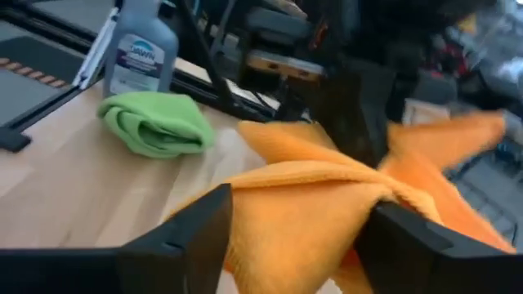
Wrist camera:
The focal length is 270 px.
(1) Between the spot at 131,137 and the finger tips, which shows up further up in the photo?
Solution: the spot at 131,137
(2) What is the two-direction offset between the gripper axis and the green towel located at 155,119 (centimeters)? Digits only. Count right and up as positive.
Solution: (-14.8, -2.9)
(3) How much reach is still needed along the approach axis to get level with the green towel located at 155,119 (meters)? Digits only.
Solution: 0.233
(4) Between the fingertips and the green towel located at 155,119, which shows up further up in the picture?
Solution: the green towel located at 155,119
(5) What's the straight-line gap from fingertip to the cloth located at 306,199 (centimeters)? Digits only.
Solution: 1.2
